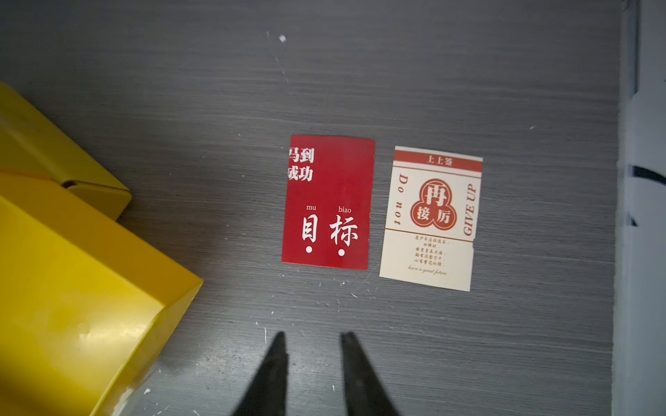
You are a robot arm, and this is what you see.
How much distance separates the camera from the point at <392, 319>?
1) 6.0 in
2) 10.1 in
2

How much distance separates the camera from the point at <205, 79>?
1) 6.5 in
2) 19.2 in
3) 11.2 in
3

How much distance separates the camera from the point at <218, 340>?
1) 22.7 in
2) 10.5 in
2

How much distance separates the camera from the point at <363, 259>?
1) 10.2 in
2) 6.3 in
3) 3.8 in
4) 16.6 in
1

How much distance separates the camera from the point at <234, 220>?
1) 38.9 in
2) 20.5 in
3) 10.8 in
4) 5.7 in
3

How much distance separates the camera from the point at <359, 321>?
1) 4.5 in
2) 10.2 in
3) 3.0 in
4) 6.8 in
2

